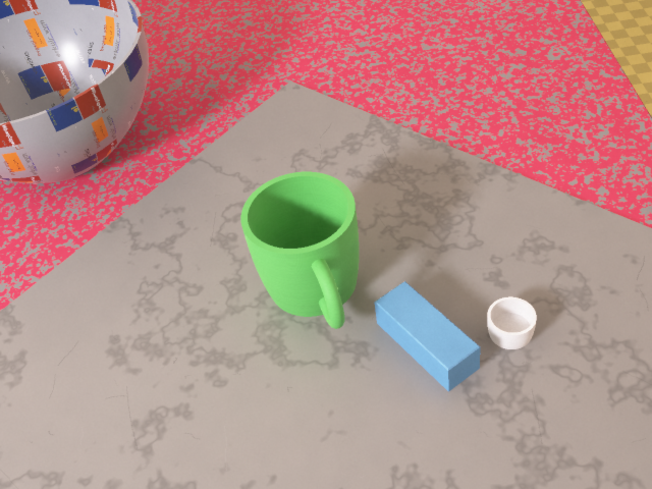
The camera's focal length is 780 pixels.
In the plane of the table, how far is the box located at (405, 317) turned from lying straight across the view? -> About 54°.
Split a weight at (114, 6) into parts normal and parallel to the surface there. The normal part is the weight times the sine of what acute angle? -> About 6°.
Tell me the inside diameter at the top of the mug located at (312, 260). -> About 7 centimetres.
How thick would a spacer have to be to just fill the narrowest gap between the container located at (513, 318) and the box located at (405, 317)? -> About 2 centimetres.
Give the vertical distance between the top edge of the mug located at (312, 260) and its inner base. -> About 7 centimetres.
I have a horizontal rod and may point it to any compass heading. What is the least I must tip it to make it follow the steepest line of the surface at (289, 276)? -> About 88°.
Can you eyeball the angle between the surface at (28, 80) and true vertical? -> About 38°.
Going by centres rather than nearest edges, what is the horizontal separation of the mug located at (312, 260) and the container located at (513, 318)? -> About 14 centimetres.
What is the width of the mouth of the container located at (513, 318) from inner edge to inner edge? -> About 3 centimetres.
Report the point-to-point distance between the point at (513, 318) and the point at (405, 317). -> About 7 centimetres.
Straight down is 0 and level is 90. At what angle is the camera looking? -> About 43°.
